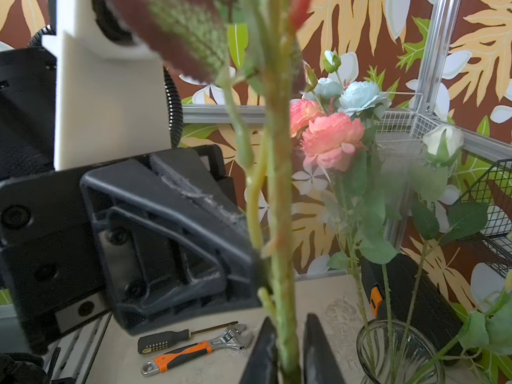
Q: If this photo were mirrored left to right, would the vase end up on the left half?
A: Yes.
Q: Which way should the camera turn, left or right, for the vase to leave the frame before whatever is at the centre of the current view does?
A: Left.
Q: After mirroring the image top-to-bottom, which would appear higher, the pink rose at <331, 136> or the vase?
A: The vase.
